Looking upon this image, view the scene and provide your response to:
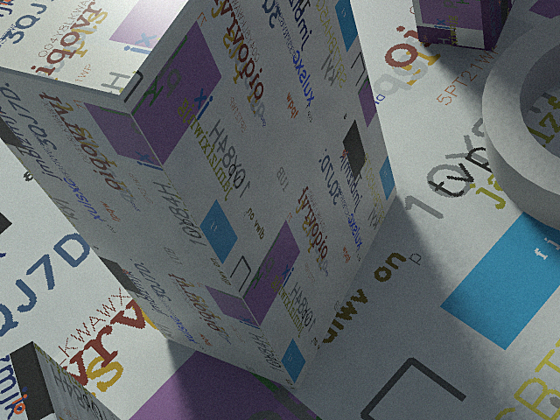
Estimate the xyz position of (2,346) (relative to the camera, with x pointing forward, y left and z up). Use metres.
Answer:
(0.363, 0.122, -0.060)

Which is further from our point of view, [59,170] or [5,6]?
[59,170]

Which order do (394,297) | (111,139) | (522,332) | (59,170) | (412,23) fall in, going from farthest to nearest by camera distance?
(412,23), (394,297), (522,332), (59,170), (111,139)

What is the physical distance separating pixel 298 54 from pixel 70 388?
0.133 metres

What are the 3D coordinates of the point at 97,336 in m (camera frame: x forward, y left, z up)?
(0.353, 0.078, -0.054)

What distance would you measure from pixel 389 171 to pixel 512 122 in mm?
53

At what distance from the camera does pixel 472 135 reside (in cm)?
36.2

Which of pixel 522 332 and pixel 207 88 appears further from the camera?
pixel 522 332

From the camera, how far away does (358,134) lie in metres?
0.302

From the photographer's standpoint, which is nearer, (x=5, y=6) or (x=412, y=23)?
(x=5, y=6)

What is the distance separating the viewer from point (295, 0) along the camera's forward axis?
9.40 inches

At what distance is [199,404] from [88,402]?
0.050 metres

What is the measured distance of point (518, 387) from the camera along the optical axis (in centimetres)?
29.3

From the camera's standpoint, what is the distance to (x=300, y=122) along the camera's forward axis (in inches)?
10.26

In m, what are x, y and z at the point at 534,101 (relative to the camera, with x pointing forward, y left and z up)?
(0.363, -0.112, 0.048)

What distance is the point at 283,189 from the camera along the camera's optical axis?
0.262 meters

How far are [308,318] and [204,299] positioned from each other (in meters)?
0.048

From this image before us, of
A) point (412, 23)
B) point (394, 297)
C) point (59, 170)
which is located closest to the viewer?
point (59, 170)

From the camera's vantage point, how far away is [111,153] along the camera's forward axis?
211 mm

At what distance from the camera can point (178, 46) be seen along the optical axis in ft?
0.645

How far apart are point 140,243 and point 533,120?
7.49 inches

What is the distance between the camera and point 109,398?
0.334 m

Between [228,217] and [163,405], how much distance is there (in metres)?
0.121
